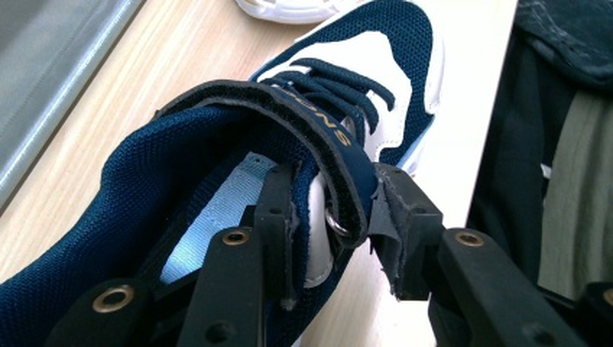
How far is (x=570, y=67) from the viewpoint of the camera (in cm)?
24.0

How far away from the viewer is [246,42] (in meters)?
0.21

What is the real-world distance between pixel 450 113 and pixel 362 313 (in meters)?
0.12

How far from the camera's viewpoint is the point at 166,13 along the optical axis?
0.717 feet

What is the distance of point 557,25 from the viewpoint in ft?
0.80

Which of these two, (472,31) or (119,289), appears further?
(472,31)

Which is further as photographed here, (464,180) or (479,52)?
(479,52)

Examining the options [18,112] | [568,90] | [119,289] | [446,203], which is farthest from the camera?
[568,90]

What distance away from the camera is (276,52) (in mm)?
204

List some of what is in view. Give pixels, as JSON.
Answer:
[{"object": "strap", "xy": [356, 168]}]

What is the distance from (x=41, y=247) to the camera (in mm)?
170

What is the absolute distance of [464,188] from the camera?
0.556 feet

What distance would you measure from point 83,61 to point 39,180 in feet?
0.26

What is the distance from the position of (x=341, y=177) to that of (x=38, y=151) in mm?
195

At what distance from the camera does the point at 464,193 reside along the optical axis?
0.554ft

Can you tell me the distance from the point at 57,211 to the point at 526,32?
35.1cm

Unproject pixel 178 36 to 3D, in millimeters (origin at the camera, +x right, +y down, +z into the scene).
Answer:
(-87, -93, 212)

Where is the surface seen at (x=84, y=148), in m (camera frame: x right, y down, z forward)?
(-0.134, -0.015, 0.188)
